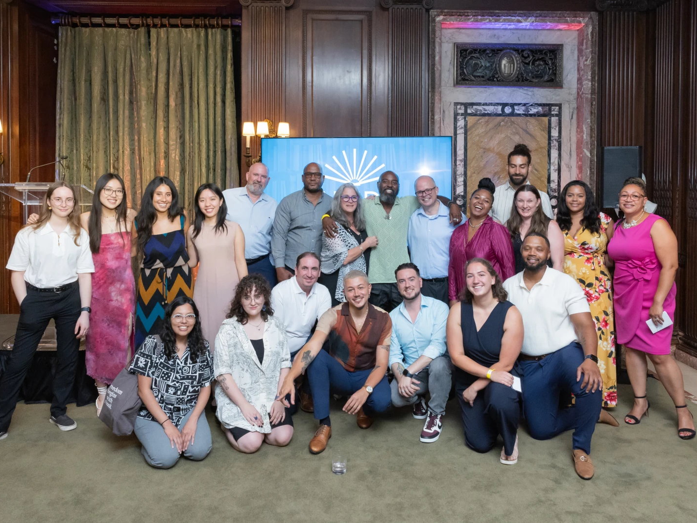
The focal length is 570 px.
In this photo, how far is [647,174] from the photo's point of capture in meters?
5.68

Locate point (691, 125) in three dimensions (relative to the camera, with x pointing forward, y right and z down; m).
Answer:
(4.87, 2.86, -1.13)

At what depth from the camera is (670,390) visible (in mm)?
3280

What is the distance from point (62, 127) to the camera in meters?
6.61

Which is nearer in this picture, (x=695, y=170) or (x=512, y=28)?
(x=695, y=170)

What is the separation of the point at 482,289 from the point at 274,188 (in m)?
2.97

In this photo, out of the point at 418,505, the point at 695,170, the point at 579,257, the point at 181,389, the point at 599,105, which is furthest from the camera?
the point at 599,105

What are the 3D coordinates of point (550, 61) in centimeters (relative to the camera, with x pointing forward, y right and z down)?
(591, 206, -204)

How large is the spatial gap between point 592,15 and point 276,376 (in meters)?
4.97

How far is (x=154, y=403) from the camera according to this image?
9.06 feet

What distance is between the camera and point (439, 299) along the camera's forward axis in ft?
12.4

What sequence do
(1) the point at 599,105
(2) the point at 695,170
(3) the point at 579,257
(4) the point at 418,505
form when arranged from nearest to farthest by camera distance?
1. (4) the point at 418,505
2. (3) the point at 579,257
3. (2) the point at 695,170
4. (1) the point at 599,105

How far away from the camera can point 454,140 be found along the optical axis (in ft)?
19.4

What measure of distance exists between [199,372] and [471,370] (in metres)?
1.37

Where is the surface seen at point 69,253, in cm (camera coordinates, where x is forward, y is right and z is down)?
(300, -148, -4)

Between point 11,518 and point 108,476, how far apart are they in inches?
17.7

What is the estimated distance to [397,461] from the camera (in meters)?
2.82

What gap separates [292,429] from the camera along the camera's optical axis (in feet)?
9.96

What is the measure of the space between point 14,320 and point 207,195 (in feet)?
8.35

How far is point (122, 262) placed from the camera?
3.26m

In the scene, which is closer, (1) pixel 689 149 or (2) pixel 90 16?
(1) pixel 689 149

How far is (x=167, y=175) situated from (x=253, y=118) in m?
1.57

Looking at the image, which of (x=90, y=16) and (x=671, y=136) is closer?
(x=671, y=136)
